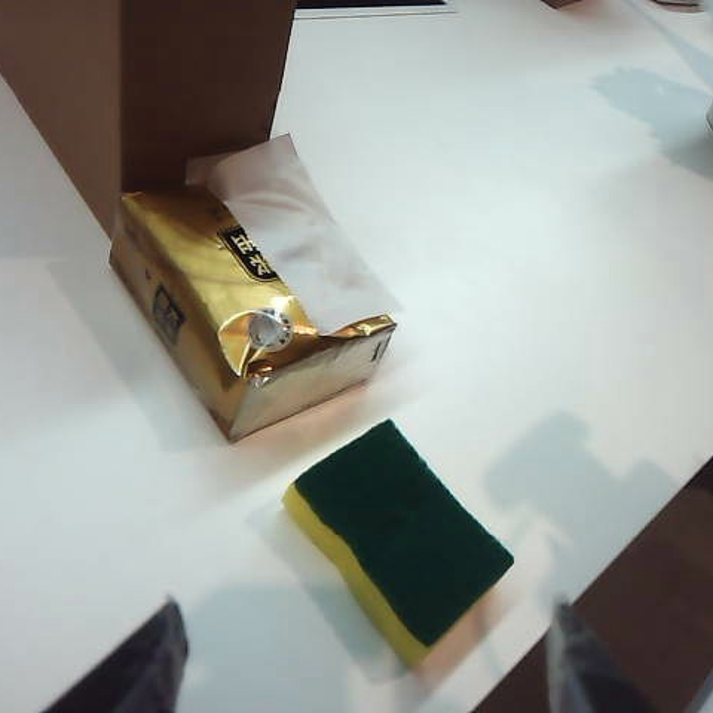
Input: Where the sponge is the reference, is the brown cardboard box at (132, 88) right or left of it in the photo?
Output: Left.
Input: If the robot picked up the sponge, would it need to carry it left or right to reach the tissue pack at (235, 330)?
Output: Left.
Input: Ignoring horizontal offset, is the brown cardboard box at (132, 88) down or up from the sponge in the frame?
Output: Up.
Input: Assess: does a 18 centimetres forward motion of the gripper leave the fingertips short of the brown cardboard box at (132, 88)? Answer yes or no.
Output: Yes.
